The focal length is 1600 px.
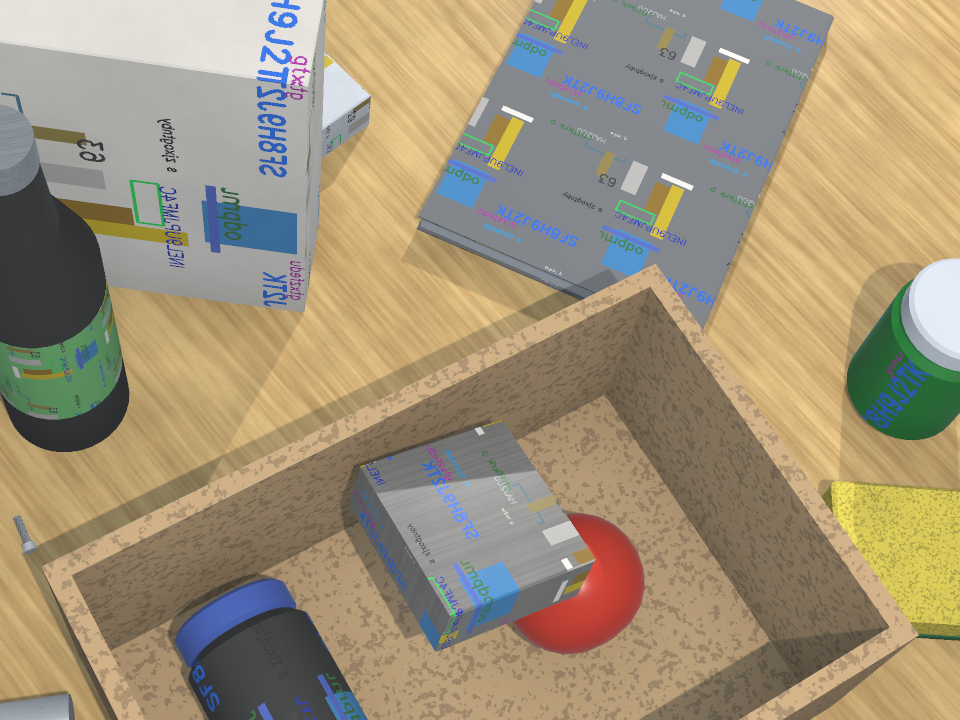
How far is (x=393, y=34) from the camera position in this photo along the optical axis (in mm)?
923

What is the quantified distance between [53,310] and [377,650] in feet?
0.74

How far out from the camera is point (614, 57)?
915 millimetres

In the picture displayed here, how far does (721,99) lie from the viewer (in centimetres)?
91.0

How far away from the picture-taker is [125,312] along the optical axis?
827 mm

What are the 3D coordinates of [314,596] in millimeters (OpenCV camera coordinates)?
(-79, 113, 768)

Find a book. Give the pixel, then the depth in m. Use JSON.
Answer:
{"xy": [627, 141], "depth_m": 0.891}

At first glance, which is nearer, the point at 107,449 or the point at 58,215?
the point at 58,215

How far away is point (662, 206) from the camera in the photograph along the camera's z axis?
874 millimetres

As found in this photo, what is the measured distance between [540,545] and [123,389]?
0.759 feet

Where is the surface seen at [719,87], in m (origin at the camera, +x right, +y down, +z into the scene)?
(0.137, -0.155, 0.914)

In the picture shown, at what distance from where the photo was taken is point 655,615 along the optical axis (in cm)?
78.2

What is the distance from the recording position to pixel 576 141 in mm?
887

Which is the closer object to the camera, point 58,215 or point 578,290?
point 58,215

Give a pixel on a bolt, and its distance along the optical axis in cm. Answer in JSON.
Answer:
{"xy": [24, 536], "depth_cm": 76.4}

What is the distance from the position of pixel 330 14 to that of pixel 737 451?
0.37m

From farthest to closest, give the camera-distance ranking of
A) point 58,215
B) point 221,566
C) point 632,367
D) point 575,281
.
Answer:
1. point 575,281
2. point 632,367
3. point 221,566
4. point 58,215

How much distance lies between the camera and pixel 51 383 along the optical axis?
0.72 m

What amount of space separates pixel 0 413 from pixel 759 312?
1.309 ft
